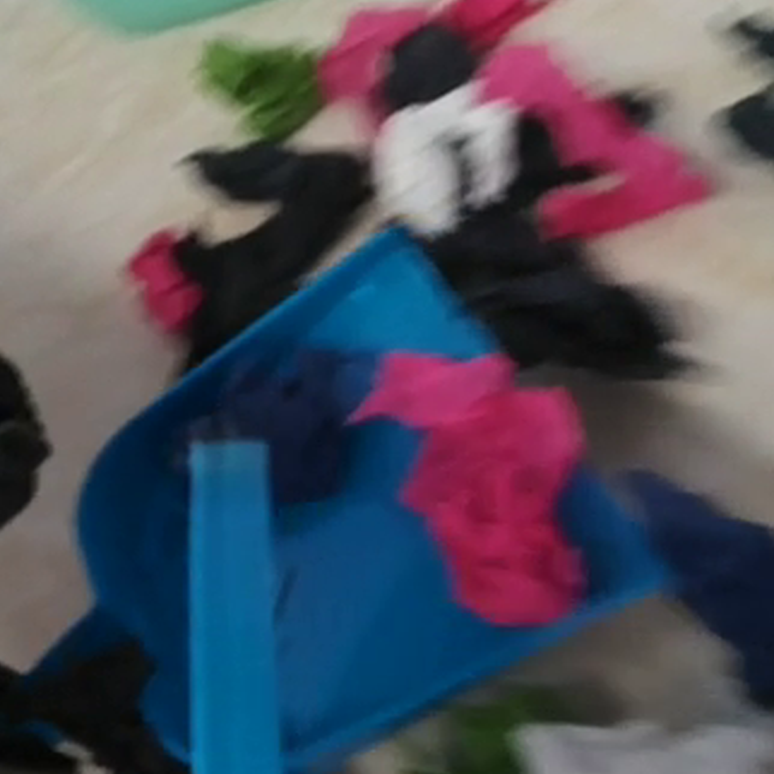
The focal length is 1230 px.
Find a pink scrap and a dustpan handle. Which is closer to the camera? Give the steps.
Pink scrap: at (498, 455), depth ≈ 26.6 cm
Dustpan handle: at (236, 724), depth ≈ 10.8 cm
Compare the depths: 10.8 < 26.6
Closer: dustpan handle
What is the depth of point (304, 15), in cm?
47.8
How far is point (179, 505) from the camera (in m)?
0.327
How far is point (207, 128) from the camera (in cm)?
47.1
